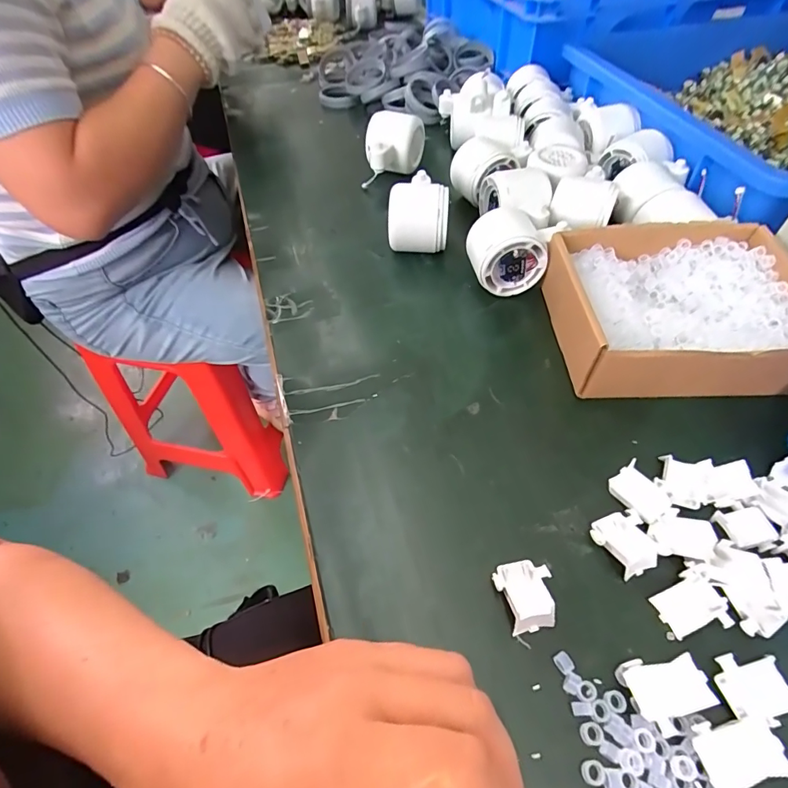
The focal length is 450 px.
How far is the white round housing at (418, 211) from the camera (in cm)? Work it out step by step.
Edge pixels: (419, 169), (419, 253)
Actual span ~ 7.9 cm
Apparent span = 253 - 169 = 84 px
Depth = focal length * actual span / apparent span = 450 * 7.9 / 84 = 42.3 cm
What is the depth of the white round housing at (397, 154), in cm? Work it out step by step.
Edge pixels: (419, 118), (363, 187)
Actual span ~ 9.9 cm
Apparent span = sqrt((419 - 363)**2 + (187 - 118)**2) = 89 px
Depth = focal length * actual span / apparent span = 450 * 9.9 / 89 = 50.1 cm
